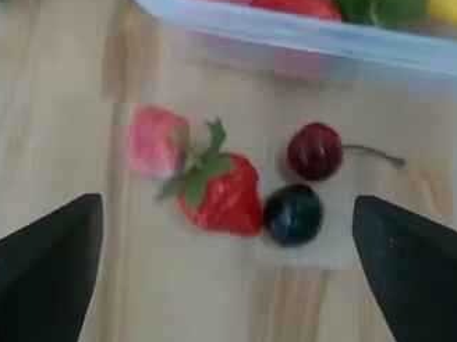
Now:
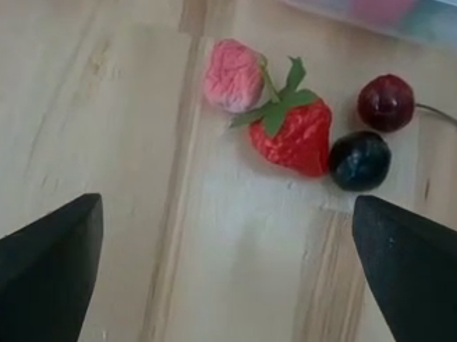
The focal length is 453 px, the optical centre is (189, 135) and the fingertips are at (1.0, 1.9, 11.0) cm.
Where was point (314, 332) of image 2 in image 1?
out of view
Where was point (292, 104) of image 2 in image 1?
[212, 174]
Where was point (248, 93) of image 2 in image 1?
[171, 161]
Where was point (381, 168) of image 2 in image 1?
[313, 223]
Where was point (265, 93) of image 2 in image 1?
[189, 158]
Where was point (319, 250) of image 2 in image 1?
[266, 303]
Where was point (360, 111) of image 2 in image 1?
[290, 163]
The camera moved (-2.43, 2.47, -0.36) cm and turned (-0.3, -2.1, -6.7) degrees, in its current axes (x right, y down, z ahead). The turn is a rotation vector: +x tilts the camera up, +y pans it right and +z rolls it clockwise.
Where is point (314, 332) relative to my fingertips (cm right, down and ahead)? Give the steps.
Same point in image 1: out of view, so can't triangulate
Depth ≈ 17.3 cm
Right of the camera = (x - centre x) * depth / focal length = (314 - 189) * 17.3 / 453 = 4.8 cm
Down from the camera = (y - centre y) * depth / focal length = (332 - 135) * 17.3 / 453 = 7.5 cm
From the fingertips = (right, down, depth) - fingertips = (4.8, 7.5, 17.3) - (1.0, 1.9, 11.0) = (3.8, 5.6, 6.3) cm
Between the fingers? no
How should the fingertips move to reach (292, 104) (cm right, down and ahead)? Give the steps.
Same point in image 1: (212, 174)
Lens distortion: small
Corrected for the turn = (212, 174) rotated by (0.3, 2.1, 6.7) degrees = (224, 175)
Parallax in y = 175 - 104 = 71 px
Pixels from centre = 175 - 135 = 40 px
Depth = (focal length * move down - pixels from centre * move ahead) / parallax = (453 * 2.47 - 40 * (-0.36)) / 71 = (1118.91 - (-14.4)) / 71 = 1133.31 / 71 = 16.0 cm
Right of the camera = (x - centre x) * depth / focal length = (292 - 189) * 16.0 / 453 = 3.6 cm
Down from the camera = (y - centre y) * depth / focal length = (104 - 135) * 16.0 / 453 = -1.1 cm
From the fingertips = (right, down, depth) - fingertips = (3.6, -1.1, 16.0) - (1.0, 1.9, 11.0) = (2.6, -3.0, 5.0) cm
Between the fingers? no
